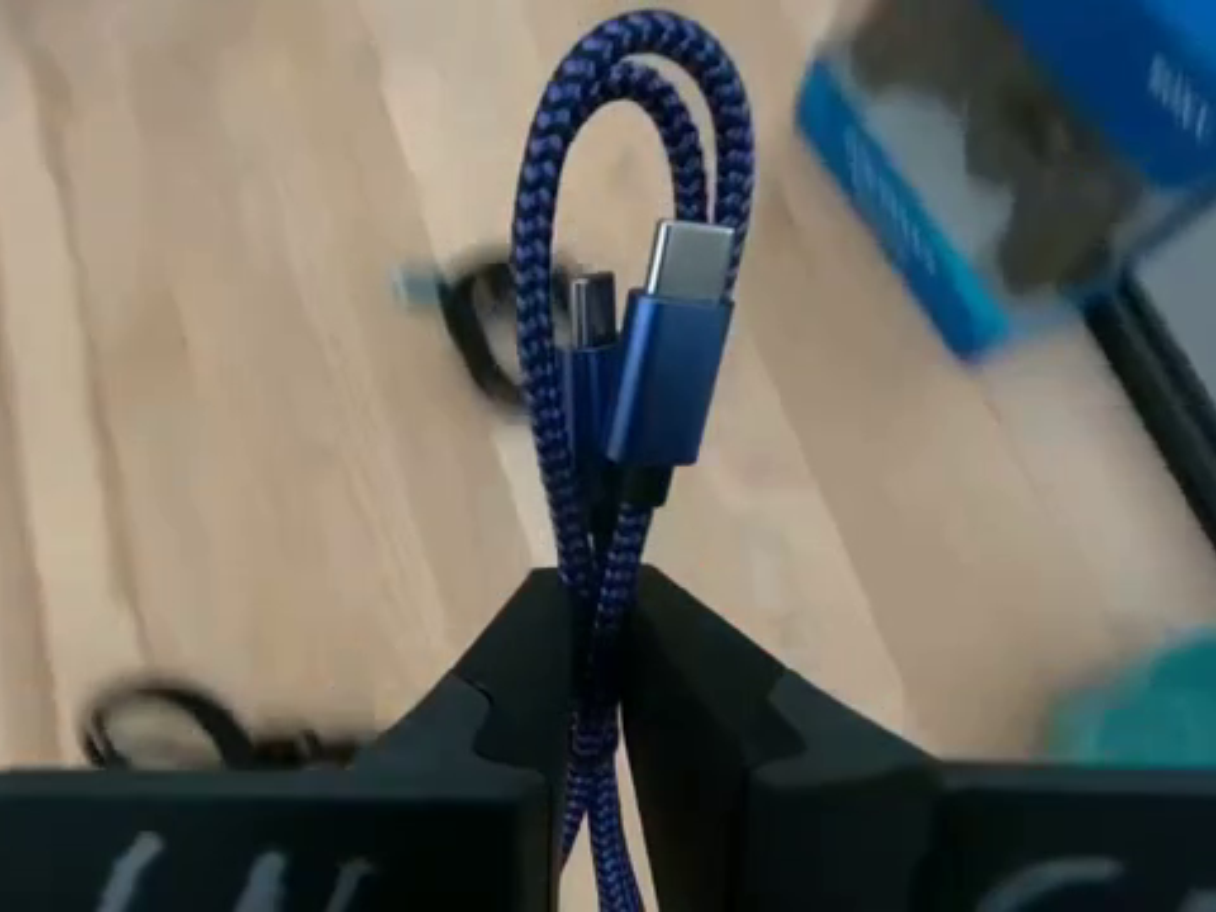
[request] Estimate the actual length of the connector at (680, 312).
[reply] 2.9 cm
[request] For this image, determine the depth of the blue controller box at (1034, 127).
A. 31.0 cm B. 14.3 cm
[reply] A
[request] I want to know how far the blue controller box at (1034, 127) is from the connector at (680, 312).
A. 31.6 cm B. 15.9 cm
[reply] A
